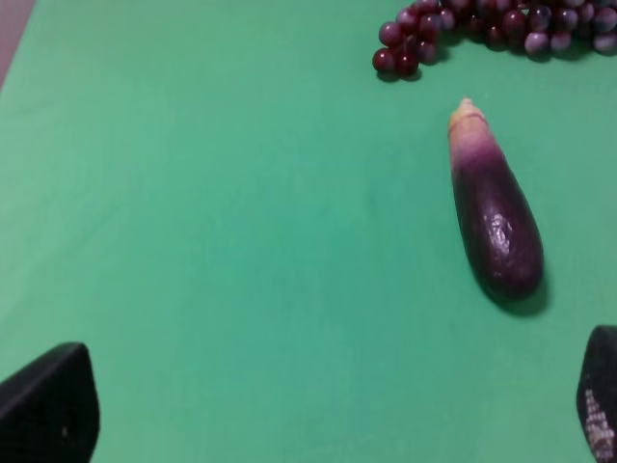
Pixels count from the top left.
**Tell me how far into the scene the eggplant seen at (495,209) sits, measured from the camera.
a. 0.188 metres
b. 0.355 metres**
b

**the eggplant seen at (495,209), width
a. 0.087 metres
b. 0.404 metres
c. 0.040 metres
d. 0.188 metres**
c

